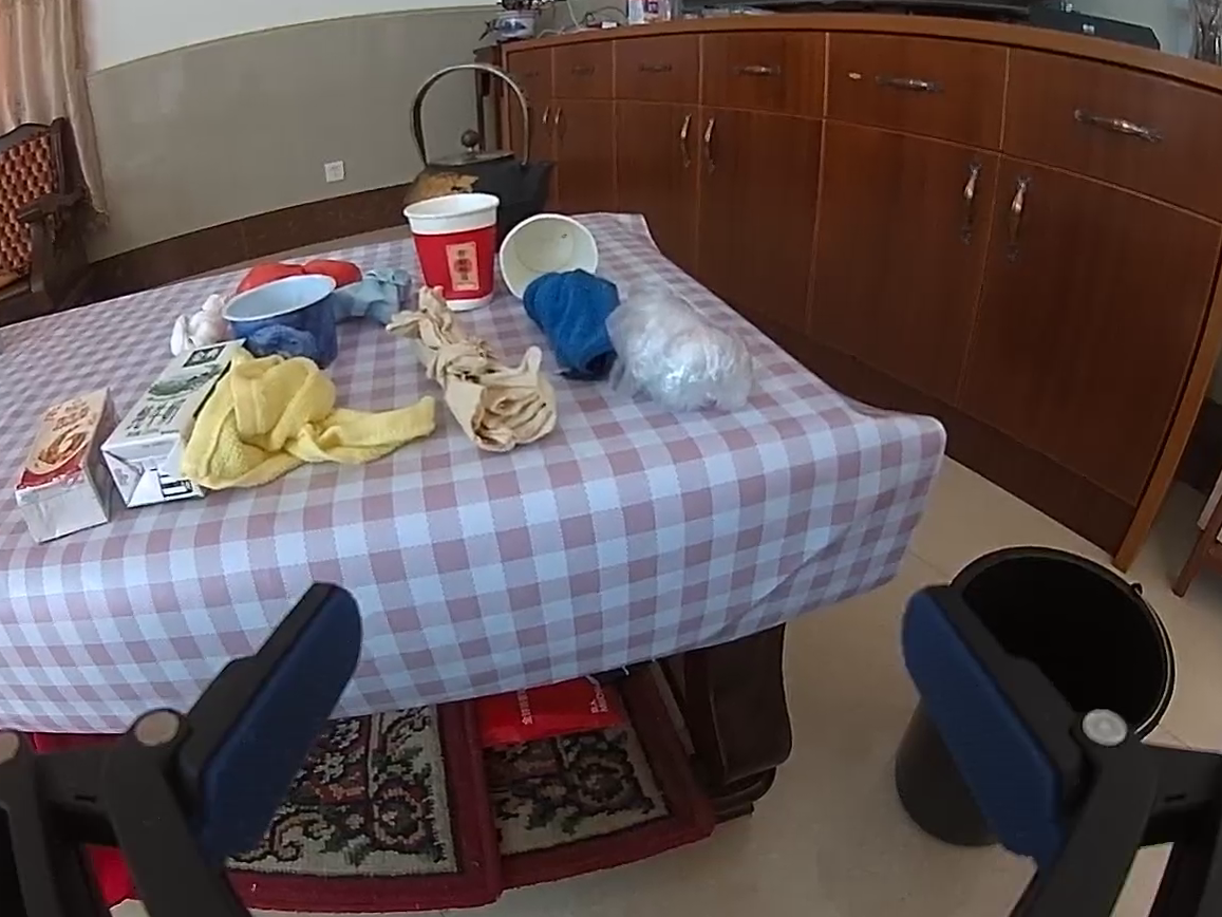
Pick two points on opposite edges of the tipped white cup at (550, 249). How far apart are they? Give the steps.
True size ≈ 7.5 cm
Edges: (498, 268), (591, 235)
Size in pixels = √((591 - 498)² + (268 - 235)²) = 99 px
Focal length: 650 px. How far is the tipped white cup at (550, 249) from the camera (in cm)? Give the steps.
Depth = focal length × true size / size in pixels = 650 × 7.5 / 99 = 49.2 cm
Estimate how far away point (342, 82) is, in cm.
229.3
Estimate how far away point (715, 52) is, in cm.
127.4
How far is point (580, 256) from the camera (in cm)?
48.7
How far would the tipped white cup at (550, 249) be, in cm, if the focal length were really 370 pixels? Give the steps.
Depth = focal length × true size / size in pixels = 370 × 7.5 / 99 = 28.0 cm
